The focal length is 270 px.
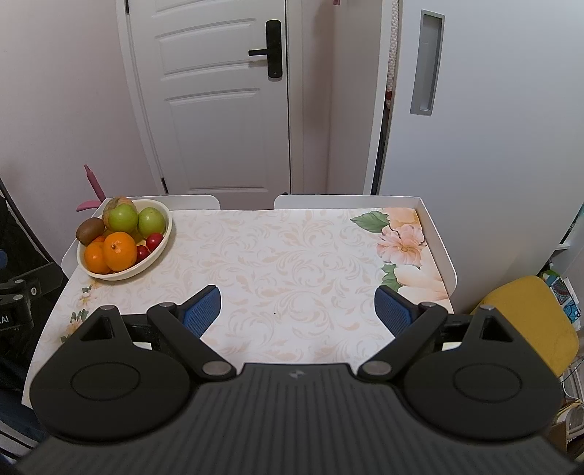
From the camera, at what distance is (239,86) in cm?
114.4

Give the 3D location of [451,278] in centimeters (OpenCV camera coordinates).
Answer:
(23.1, 7.6, 35.2)

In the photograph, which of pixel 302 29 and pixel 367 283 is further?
pixel 302 29

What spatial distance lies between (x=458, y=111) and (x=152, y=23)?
1331 mm

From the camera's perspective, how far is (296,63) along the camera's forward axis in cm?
106.4

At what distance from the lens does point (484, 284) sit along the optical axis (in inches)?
32.69

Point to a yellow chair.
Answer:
[529,322]

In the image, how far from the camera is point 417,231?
46.3 centimetres

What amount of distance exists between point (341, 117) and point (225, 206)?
3.315 ft

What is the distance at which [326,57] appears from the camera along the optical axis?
3.419 feet

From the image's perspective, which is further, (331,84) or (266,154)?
(266,154)

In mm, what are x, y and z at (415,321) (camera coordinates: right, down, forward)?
(39, 30, 78)

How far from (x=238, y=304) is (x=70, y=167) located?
38.56 inches

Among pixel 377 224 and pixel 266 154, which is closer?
pixel 377 224

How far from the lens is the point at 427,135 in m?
0.47

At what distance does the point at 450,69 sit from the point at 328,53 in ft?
2.70

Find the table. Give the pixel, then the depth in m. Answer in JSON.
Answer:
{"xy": [292, 256], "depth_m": 0.432}

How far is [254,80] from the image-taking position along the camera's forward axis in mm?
1125

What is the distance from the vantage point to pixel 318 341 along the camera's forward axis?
0.32 metres
